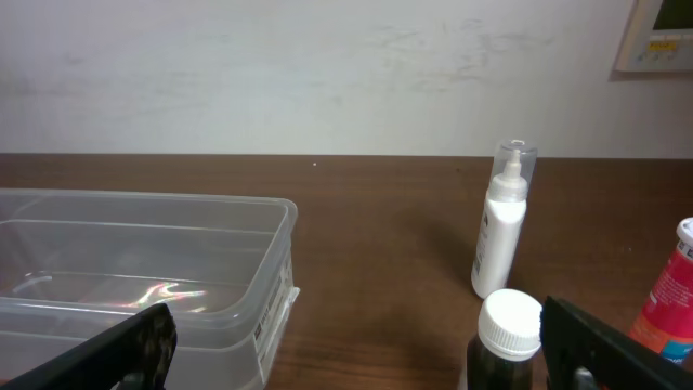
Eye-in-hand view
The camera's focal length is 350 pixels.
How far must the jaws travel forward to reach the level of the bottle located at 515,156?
~19.3 cm.
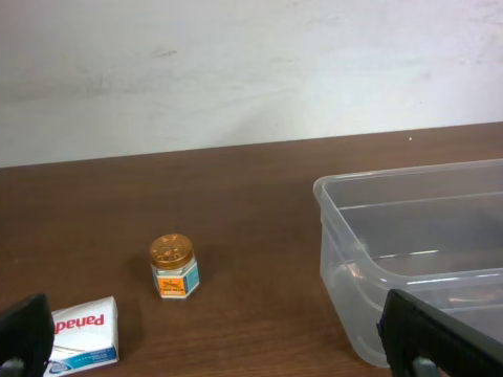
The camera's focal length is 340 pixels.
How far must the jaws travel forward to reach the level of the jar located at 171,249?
~17.4 cm.
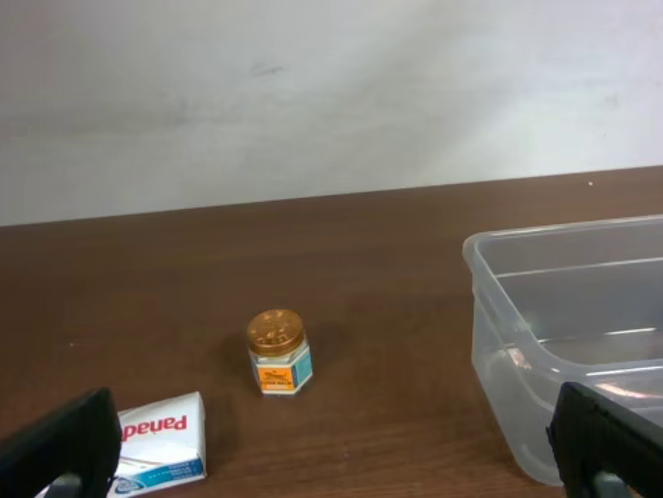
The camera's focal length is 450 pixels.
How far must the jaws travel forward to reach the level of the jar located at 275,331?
~17.3 cm.
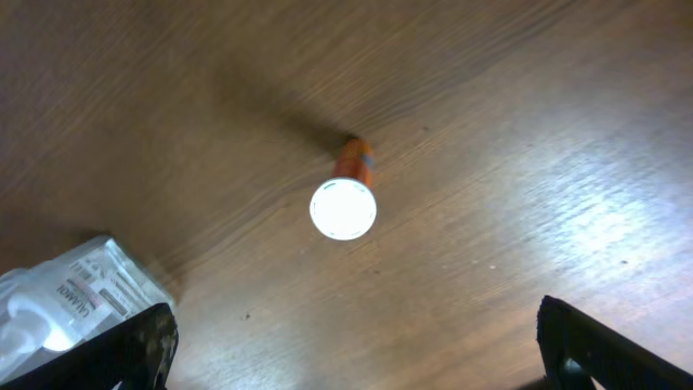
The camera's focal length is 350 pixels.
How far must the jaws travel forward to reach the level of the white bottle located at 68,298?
~15.0 cm.
